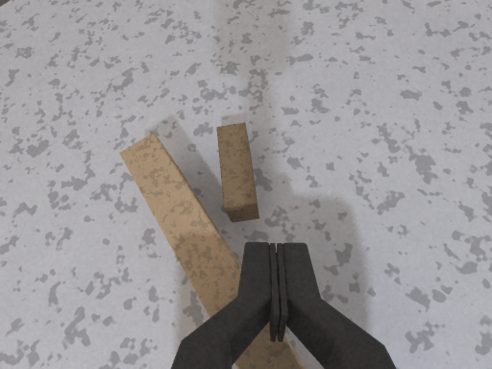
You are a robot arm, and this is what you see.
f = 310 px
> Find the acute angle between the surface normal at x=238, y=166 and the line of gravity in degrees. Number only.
0
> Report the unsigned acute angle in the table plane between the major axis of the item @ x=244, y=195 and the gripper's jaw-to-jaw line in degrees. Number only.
82
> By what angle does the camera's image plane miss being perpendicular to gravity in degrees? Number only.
23
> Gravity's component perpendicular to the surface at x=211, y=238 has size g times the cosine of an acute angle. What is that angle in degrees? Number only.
1
